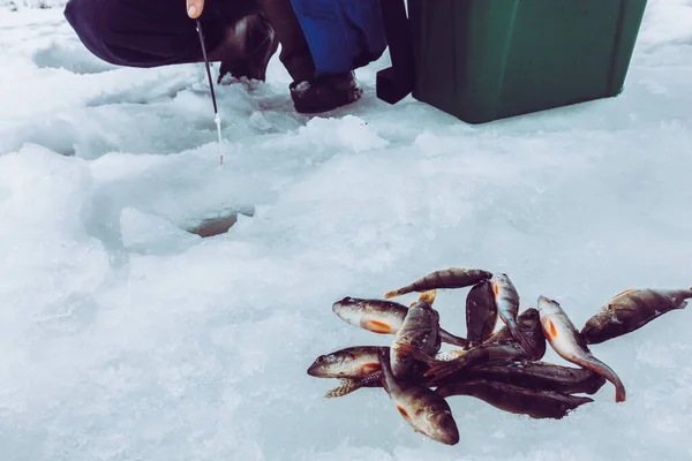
How far apart are the ice fishing rod at pixel (212, 93) and the black winter boot at pixel (325, 92) in real space, point to point (meters)? Reply in plain English. Approximately 0.40 meters.
how long is the fish with orange fin at pixel (533, 377)
I need it in meters. Reply in plain English. It's 0.20 meters long.
How far away from the viewer does the fish with orange fin at pixel (533, 377) sit (meters)? Reply in plain English. Close to 0.92 meters.
